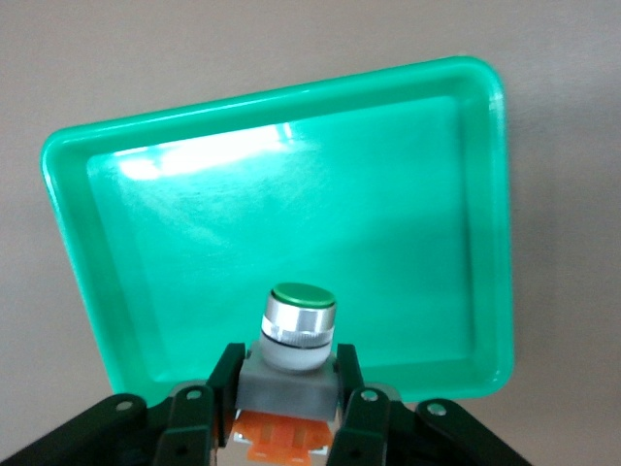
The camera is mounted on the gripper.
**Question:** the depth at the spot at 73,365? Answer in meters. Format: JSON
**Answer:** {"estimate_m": 0.356}

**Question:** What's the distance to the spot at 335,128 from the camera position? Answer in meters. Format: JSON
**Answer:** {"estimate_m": 0.279}

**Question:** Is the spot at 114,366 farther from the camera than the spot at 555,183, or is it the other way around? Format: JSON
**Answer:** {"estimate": "spot at 114,366"}

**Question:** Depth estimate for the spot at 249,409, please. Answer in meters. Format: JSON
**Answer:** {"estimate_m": 0.133}

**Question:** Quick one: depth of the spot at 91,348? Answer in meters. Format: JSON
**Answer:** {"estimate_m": 0.349}

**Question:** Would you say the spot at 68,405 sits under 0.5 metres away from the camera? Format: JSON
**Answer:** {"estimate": true}

